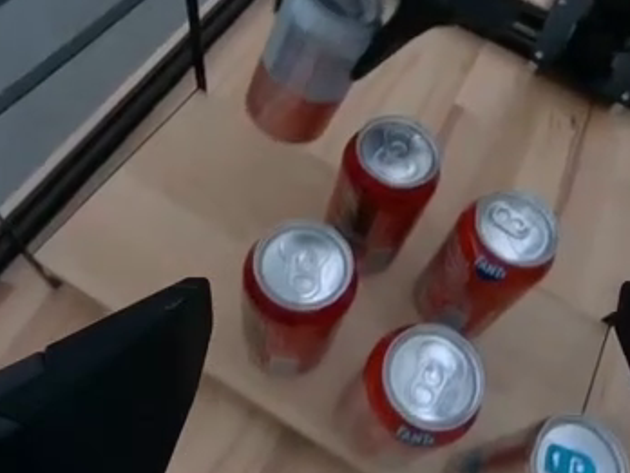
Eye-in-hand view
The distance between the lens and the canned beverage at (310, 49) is 35.9 cm.
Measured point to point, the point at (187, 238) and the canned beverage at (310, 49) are 18.0 cm apart.
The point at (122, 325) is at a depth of 8.7 cm.
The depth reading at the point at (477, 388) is 30.2 cm.
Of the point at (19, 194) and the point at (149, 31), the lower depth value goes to the point at (19, 194).
